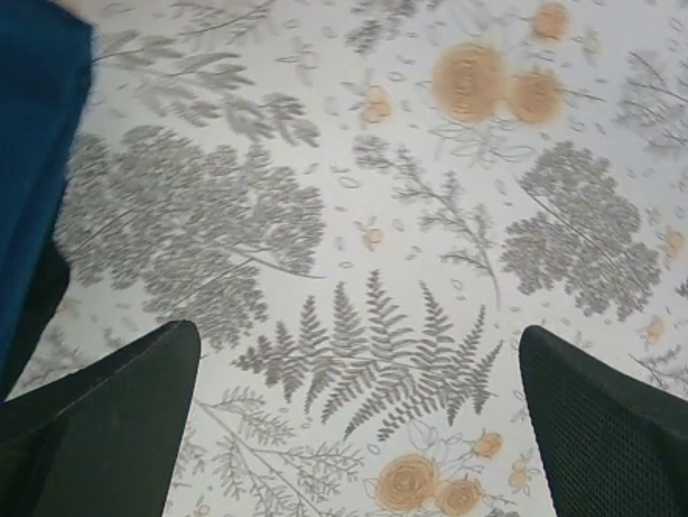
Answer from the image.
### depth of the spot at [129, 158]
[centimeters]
28.0 cm

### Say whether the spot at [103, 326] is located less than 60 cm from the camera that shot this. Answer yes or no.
yes

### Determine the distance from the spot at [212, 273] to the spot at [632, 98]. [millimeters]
254 mm

